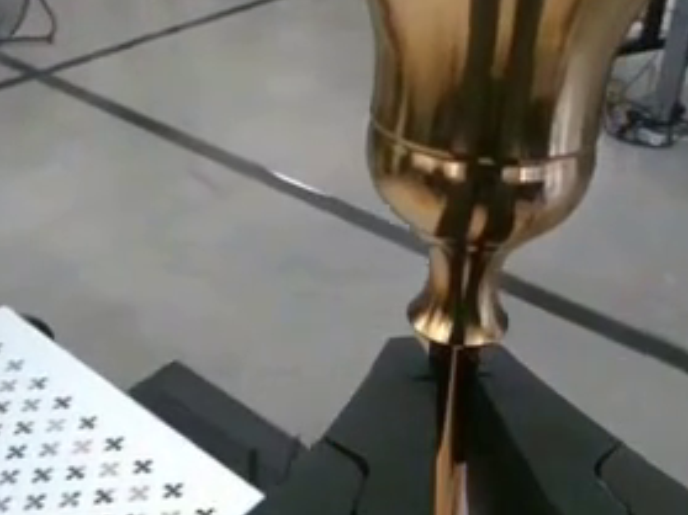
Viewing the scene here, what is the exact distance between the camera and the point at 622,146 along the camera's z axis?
2.708 meters

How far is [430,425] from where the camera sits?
7.7 centimetres

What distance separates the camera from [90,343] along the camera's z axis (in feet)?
6.267

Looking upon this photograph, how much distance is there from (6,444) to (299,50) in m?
3.342

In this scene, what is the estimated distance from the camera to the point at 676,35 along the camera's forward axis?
272.9 cm

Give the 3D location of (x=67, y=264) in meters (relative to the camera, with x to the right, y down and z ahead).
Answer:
(-0.738, 0.019, 2.185)

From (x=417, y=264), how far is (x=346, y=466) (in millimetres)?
2115

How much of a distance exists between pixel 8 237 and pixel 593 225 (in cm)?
166.0

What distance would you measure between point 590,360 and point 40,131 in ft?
6.702

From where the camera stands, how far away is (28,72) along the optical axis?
10.835 ft

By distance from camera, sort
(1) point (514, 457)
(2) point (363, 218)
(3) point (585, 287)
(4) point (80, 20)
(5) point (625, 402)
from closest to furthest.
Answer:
1. (1) point (514, 457)
2. (5) point (625, 402)
3. (3) point (585, 287)
4. (2) point (363, 218)
5. (4) point (80, 20)

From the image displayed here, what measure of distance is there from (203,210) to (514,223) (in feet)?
7.758

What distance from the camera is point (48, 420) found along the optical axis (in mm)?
300

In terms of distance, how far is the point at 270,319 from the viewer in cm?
198.4

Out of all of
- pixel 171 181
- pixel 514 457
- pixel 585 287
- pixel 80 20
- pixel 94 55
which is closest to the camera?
pixel 514 457

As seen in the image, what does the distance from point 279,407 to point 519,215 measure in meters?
1.682

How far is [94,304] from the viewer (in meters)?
2.038

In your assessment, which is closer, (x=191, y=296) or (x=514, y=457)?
(x=514, y=457)

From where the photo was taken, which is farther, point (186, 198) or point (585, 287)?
point (186, 198)

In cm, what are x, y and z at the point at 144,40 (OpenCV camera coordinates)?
(-88.6, -96.7, 359.2)

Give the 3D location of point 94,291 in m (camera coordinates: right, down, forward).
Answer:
(-0.633, 0.087, 2.077)

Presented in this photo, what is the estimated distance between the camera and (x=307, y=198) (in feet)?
8.070

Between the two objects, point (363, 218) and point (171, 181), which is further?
point (171, 181)
